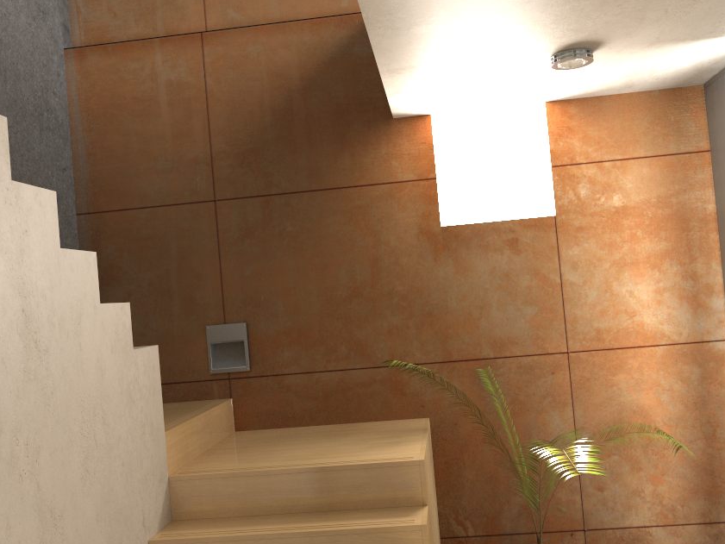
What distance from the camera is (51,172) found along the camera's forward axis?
403cm

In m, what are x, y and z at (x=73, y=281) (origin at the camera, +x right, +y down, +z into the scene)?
(-0.94, 0.03, 2.49)

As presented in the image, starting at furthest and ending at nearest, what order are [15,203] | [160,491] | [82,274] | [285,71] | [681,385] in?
[285,71]
[681,385]
[160,491]
[82,274]
[15,203]

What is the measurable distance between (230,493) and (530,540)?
171 cm

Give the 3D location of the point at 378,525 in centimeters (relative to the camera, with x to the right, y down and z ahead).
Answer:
(6, 93, 282)

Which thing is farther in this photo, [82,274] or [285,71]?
[285,71]

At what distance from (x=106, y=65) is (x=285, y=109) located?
3.44ft

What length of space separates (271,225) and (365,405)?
1090 mm

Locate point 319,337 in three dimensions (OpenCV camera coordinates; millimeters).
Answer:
(-230, 351, 4096)

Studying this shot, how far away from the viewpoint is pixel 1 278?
2.09 metres

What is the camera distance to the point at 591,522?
3.92m

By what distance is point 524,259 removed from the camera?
3.99 meters

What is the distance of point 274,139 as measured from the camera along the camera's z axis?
415 cm

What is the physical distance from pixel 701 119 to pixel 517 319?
4.56ft

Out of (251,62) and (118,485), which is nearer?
(118,485)

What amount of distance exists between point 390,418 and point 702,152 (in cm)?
212

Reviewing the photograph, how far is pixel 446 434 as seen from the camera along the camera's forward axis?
401 centimetres

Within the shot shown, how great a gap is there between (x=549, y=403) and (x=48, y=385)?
256 centimetres

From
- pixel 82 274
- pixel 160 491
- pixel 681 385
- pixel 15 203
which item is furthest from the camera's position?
pixel 681 385

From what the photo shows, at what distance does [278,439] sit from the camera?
378cm

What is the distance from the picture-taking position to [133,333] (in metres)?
4.21

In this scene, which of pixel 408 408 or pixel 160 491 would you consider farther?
pixel 408 408

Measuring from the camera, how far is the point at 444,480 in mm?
4007
